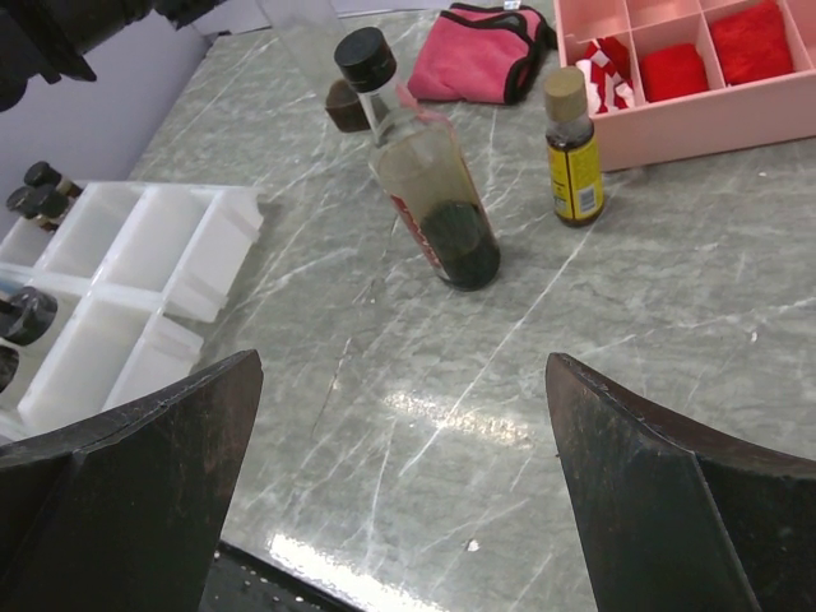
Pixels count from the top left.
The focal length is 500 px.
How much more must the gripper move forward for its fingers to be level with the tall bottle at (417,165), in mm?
~205 mm
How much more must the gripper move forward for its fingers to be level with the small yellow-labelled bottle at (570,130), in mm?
~257 mm
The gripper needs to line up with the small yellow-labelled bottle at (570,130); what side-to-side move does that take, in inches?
4.6 in to the right
